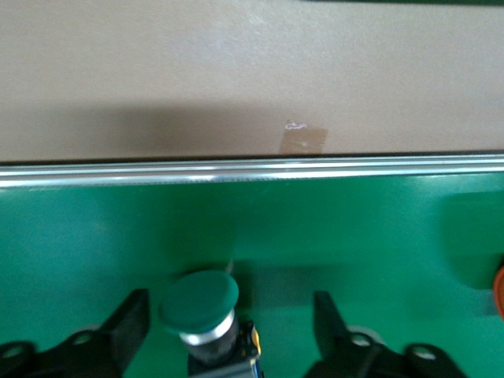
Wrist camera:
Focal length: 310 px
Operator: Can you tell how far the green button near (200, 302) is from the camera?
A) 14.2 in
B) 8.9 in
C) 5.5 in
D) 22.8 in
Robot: C) 5.5 in
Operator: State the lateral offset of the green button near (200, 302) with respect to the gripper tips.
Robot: 0.6 in to the left
